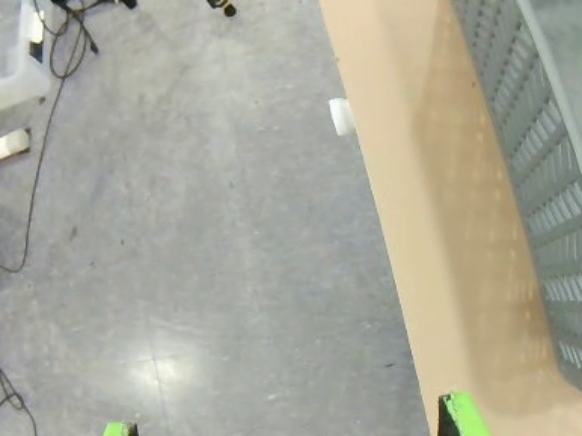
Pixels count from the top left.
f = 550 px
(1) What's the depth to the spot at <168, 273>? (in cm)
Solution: Roughly 125.8cm from the viewpoint.
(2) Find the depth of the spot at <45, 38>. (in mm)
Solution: It's about 1446mm away.
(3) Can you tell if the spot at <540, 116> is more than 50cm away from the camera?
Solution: nope
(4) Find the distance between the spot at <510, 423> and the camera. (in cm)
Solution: Around 27.6cm.
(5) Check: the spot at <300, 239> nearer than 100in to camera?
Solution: yep
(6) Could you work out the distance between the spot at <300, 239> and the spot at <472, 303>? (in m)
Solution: roughly 0.921m
